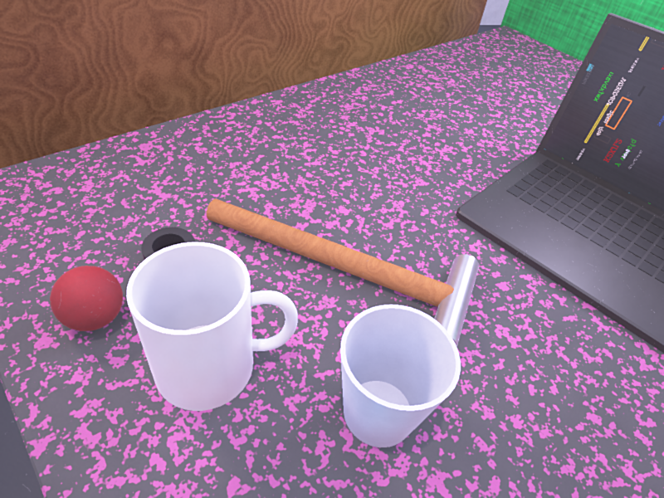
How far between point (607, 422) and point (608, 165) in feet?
1.17

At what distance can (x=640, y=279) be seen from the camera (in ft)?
1.72

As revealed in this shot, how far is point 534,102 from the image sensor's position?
81.4 centimetres

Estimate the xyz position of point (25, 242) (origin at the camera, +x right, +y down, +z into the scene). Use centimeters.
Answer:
(-31.5, -0.6, 49.1)

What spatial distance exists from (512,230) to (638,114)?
215 millimetres

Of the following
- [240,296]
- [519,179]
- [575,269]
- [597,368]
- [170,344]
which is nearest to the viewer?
[170,344]

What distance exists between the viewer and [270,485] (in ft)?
1.16

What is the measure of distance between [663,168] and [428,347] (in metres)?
0.43

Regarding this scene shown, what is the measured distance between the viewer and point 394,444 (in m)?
0.38

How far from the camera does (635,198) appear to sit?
618mm

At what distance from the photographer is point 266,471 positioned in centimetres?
36.0

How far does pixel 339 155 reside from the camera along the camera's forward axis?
65.1cm

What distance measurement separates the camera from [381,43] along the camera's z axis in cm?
95.2

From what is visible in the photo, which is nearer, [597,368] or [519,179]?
[597,368]

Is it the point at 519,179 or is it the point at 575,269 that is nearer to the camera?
the point at 575,269

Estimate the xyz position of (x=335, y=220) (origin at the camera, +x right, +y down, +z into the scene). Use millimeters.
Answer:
(4, -33, 560)

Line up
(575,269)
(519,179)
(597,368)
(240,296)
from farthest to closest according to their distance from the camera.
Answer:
(519,179), (575,269), (597,368), (240,296)

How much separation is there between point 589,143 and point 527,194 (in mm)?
117

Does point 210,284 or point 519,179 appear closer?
point 210,284

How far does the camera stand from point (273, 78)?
2.743 ft

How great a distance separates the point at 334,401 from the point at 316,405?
0.050ft

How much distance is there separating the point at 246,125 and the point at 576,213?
0.45m

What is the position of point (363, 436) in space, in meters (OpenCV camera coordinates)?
(0.025, 0.146, 0.372)
